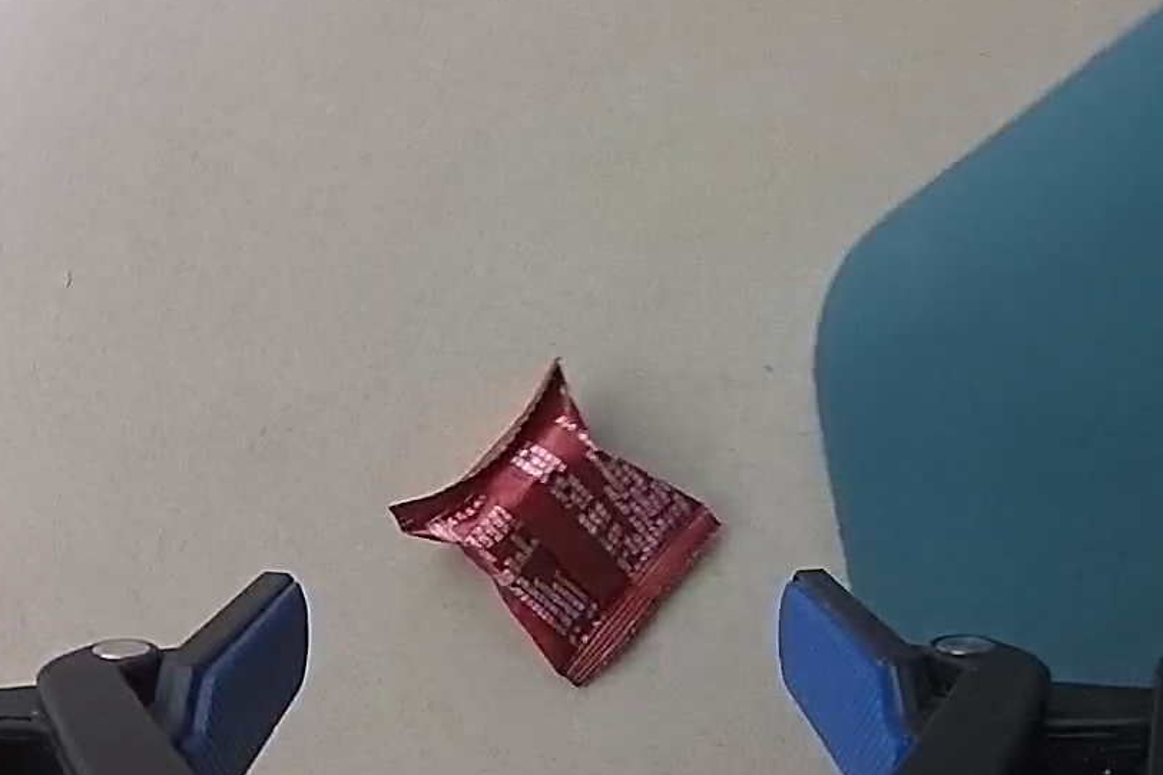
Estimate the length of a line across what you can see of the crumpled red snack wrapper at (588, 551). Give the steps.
Actual size ≈ 6.4 cm
Opposite edges: (486, 453), (653, 614)
Size in the image = sqrt((653 - 486)^2 + (614 - 453)^2) = 232 px
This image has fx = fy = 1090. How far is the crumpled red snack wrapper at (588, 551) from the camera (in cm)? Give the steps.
Distance from the camera = focal length * actual size / size in the image = 1090 * 6.4 / 232 = 30.1 cm
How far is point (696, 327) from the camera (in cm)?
31.9
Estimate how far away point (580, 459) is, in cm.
28.4
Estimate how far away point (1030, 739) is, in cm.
8.7
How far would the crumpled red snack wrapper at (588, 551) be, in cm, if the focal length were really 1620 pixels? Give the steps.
Distance from the camera = focal length * actual size / size in the image = 1620 * 6.4 / 232 = 44.7 cm
